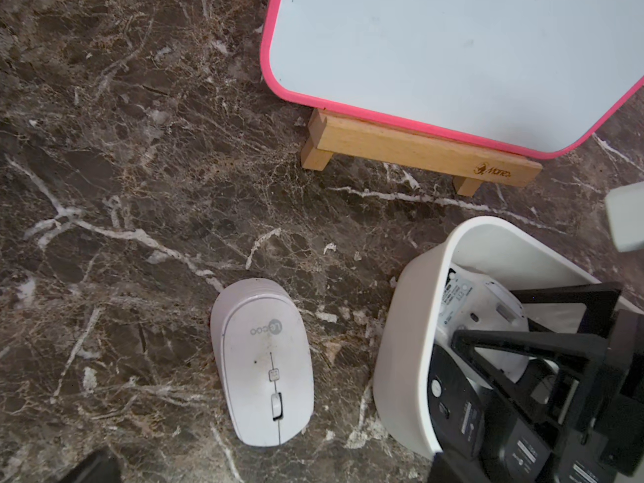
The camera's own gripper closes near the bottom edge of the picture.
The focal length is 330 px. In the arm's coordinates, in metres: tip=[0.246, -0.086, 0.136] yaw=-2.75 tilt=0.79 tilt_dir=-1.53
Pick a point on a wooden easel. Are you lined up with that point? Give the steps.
Wooden easel: at (416, 149)
Where the gripper would land, going straight down: (209, 417)
Error right in the image: about 0.123 m
Error up in the image: about 0.164 m
Image right, in the arm's axes = (cos(yaw), sin(yaw)) = (cos(-2.75), sin(-2.75)) = (-0.924, -0.382)
Image up, in the arm's axes = (-sin(yaw), cos(yaw)) = (0.382, -0.924)
Move = error right * image right + error up * image up = 0.123 * (-0.924, -0.382) + 0.164 * (0.382, -0.924) = (-0.051, -0.199) m
New position = tip + move = (0.246, -0.086) + (-0.051, -0.199) = (0.195, -0.285) m
Length of the move = sqrt((-0.051)^2 + (-0.199)^2) = 0.205 m
Lined up (within 0.02 m)? 0.205 >= 0.02, so no
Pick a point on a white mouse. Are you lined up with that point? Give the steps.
White mouse: at (483, 312)
Where the gripper would land, going straight down: (209, 417)
Error right in the image: about 0.193 m
Error up in the image: about 0.065 m
Image right, in the arm's axes = (cos(yaw), sin(yaw)) = (cos(-2.75), sin(-2.75)) = (-0.924, -0.382)
Image up, in the arm's axes = (-sin(yaw), cos(yaw)) = (0.382, -0.924)
Move = error right * image right + error up * image up = 0.193 * (-0.924, -0.382) + 0.065 * (0.382, -0.924) = (-0.154, -0.134) m
New position = tip + move = (0.246, -0.086) + (-0.154, -0.134) = (0.092, -0.220) m
Length of the move = sqrt((-0.154)^2 + (-0.134)^2) = 0.204 m
Lined up (within 0.02 m)? 0.204 >= 0.02, so no
